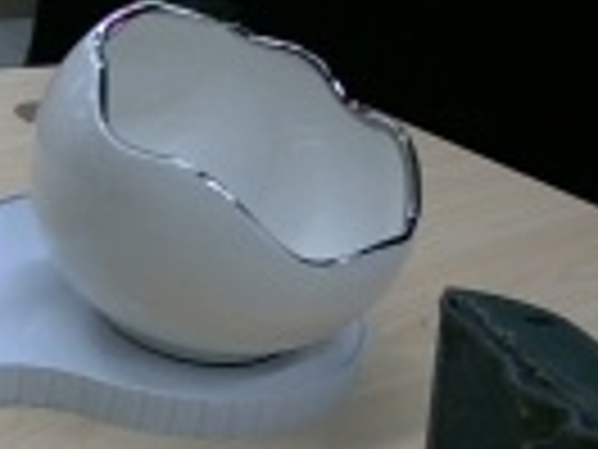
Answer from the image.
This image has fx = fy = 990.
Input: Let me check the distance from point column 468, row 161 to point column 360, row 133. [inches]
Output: Roughly 11.6 inches.
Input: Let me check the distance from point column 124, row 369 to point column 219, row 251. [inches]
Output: Roughly 2.4 inches.
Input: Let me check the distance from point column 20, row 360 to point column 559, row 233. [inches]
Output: Roughly 14.2 inches.
